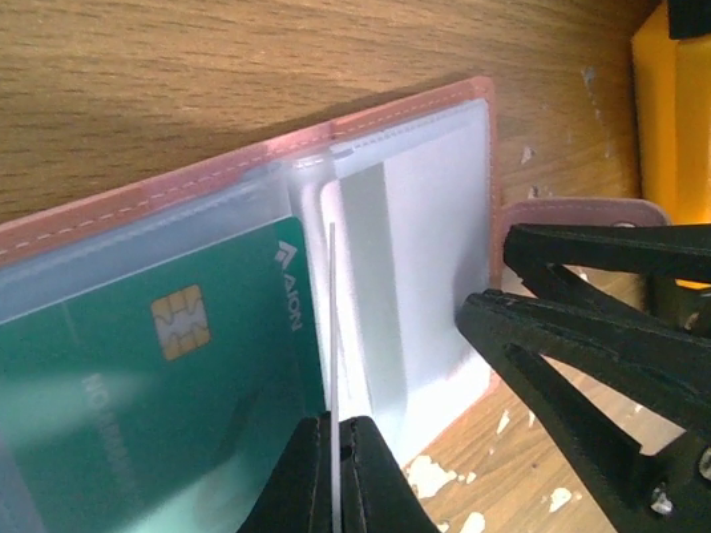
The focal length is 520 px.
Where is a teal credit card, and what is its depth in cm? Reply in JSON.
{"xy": [148, 396], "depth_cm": 8.3}
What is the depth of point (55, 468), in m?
0.076
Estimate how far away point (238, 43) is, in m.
0.092
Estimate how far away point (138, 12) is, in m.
0.080
